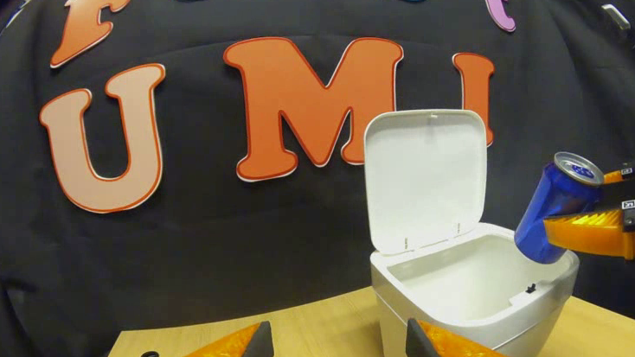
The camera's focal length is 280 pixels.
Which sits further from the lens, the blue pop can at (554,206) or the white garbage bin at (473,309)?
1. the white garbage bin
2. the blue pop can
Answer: 1
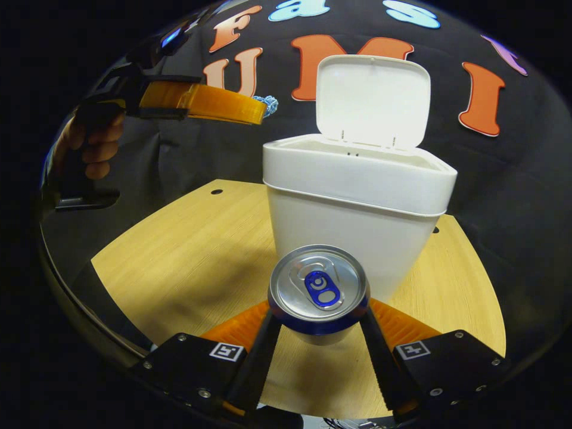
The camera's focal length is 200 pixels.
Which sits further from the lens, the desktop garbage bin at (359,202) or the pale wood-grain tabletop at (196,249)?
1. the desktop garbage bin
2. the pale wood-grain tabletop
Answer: 2
